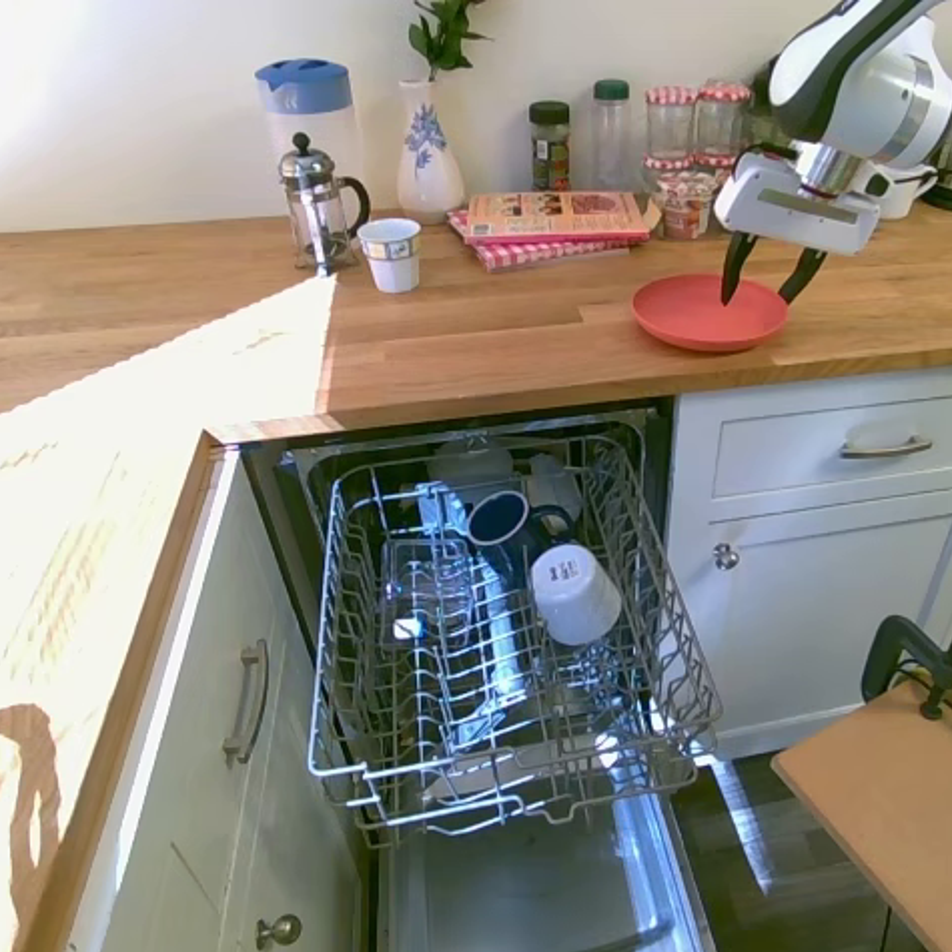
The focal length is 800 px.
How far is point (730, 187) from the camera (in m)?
0.882
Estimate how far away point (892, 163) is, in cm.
78.3
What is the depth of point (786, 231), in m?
0.921
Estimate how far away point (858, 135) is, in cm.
74.5
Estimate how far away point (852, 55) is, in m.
0.680
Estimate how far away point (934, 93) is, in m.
0.733
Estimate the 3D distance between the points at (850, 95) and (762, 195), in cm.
17.9
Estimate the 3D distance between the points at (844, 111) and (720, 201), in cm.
19.2
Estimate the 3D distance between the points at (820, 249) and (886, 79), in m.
0.254
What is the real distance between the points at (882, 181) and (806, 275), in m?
0.135
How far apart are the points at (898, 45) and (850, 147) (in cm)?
10.9
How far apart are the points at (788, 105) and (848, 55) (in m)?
0.066
